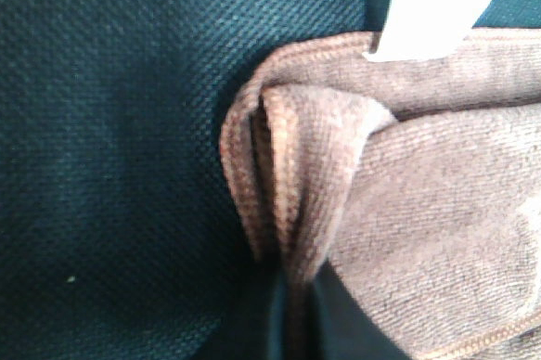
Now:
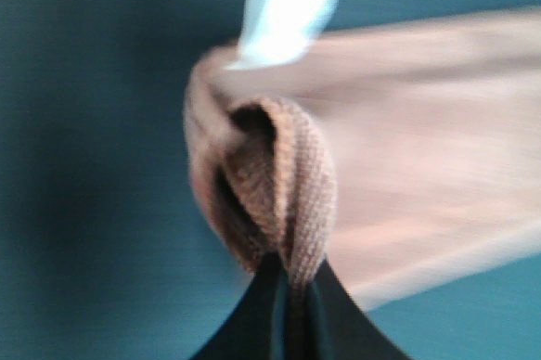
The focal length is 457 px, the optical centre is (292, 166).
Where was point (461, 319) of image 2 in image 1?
out of view
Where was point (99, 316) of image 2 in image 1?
out of view
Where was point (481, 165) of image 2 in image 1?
out of view
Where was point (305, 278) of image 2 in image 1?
on the gripper
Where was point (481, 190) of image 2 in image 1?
out of view
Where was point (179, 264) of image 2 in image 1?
out of view
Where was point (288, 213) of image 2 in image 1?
moved
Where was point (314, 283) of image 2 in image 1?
on the gripper
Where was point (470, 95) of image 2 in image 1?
out of view
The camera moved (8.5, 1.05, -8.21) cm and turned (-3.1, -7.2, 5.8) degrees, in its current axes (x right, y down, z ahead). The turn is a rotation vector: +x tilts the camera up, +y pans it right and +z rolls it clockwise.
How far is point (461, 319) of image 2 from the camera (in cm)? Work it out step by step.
Same point in image 1: out of view, so can't triangulate
Depth by eye ≈ 30.0 cm
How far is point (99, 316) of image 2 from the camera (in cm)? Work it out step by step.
Same point in image 1: out of view, so can't triangulate
Depth by eye ≈ 20.7 cm
